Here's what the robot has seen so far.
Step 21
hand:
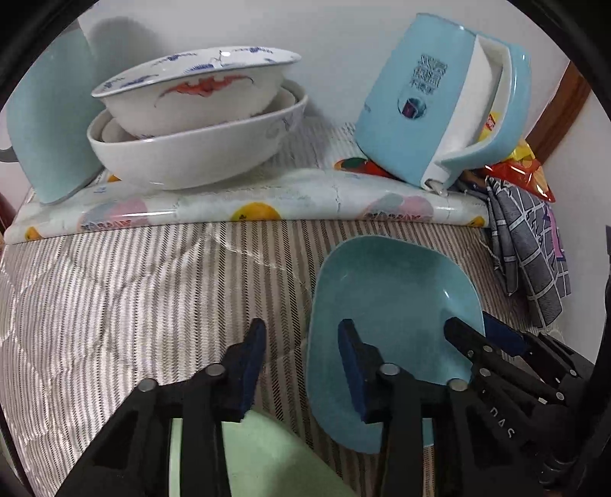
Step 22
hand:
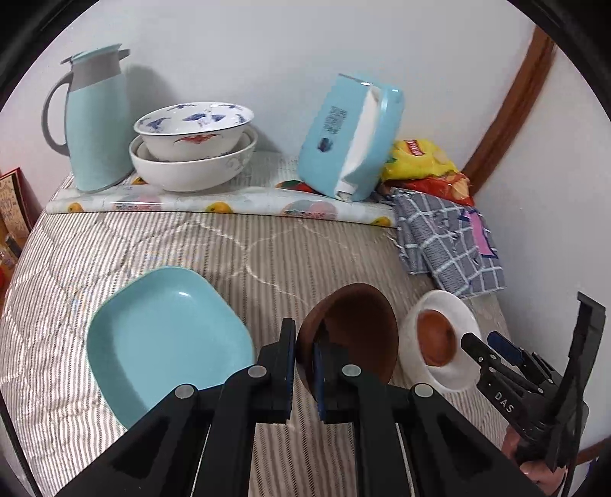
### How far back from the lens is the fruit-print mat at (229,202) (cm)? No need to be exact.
29 centimeters

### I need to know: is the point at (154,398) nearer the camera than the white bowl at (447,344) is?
yes

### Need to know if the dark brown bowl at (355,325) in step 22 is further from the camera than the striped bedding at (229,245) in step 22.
no

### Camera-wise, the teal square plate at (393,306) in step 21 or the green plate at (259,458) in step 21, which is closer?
the green plate

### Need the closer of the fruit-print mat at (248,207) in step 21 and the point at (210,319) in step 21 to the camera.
the point at (210,319) in step 21

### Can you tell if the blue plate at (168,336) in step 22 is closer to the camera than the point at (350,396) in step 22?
no

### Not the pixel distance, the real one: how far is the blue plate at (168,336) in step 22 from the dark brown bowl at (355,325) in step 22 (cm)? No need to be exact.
17 centimeters

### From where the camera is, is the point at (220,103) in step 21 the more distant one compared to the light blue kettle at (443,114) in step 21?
no

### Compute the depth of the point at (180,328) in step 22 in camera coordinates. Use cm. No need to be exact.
20 centimeters

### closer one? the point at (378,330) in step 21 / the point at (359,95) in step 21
the point at (378,330) in step 21

